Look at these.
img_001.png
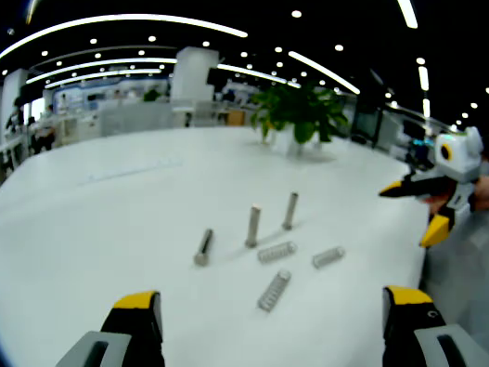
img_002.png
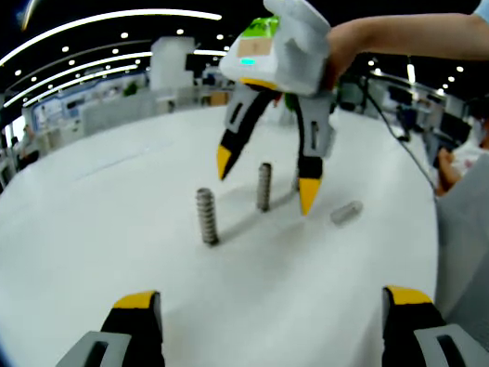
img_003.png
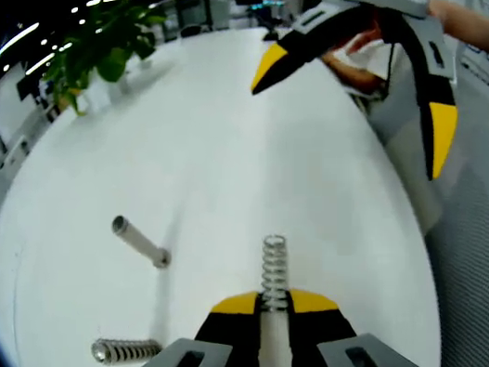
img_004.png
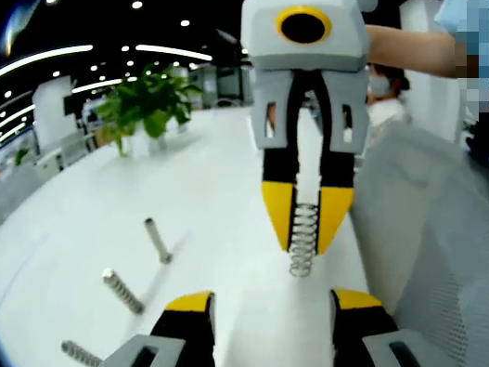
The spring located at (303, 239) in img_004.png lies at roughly 12.3 centimeters from the camera.
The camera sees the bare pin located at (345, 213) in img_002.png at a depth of 21.2 centimeters.
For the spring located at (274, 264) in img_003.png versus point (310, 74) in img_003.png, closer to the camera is the spring located at (274, 264) in img_003.png.
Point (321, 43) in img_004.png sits 8.7 centimeters from the camera.
